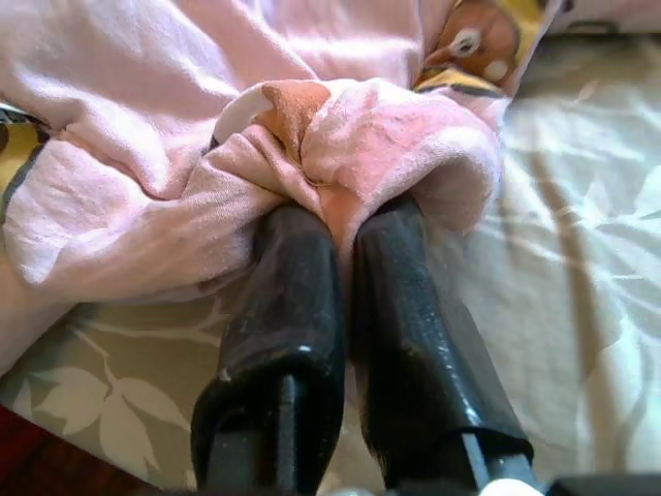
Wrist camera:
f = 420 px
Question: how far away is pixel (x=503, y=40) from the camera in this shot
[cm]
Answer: 18.2

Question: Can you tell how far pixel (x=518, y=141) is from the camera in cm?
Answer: 20.8

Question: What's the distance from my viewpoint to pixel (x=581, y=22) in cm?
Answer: 19.7

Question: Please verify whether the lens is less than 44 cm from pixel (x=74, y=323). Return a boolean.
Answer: True

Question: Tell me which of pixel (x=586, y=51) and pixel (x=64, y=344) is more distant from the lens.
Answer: pixel (x=586, y=51)

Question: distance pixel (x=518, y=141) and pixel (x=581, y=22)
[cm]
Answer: 6.1

